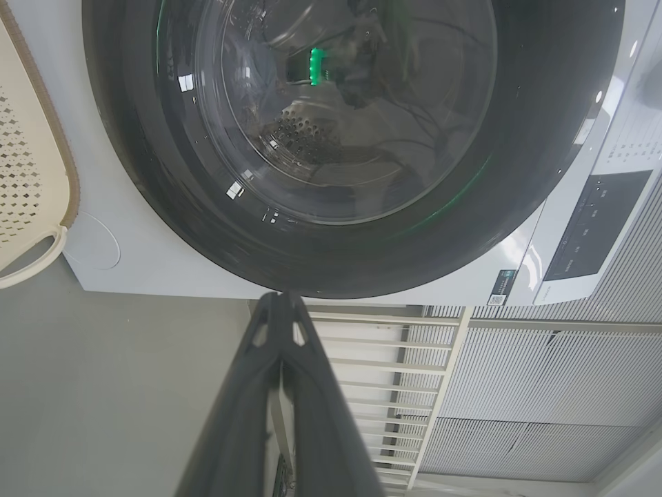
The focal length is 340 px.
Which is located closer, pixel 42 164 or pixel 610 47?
pixel 610 47

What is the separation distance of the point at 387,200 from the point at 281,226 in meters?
0.126

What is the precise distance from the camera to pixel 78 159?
37.9 cm

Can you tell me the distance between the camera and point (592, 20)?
0.244 metres

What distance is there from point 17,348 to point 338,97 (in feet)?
1.744

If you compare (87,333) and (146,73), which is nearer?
(146,73)

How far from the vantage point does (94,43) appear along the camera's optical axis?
0.272 metres

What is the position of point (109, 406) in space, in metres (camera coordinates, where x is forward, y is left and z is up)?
(0.597, 0.419, -0.304)

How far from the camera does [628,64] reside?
0.303 m

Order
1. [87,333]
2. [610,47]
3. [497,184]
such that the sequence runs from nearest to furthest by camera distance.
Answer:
[610,47] → [497,184] → [87,333]

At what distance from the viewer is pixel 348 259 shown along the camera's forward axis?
0.402 meters

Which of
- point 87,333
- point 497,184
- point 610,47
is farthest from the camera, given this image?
point 87,333

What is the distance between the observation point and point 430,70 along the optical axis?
0.339 metres

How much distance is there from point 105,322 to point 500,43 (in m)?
0.711

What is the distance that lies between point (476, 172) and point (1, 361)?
2.009ft

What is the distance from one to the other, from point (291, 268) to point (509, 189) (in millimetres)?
241

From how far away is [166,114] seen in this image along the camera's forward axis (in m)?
0.311

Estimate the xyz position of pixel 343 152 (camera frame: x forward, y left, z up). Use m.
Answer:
(0.398, -0.015, 0.112)

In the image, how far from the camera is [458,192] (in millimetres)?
359

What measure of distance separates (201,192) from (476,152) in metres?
0.285

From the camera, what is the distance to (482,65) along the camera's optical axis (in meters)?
0.314

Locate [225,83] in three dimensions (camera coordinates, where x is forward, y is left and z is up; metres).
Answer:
(0.339, 0.110, 0.174)
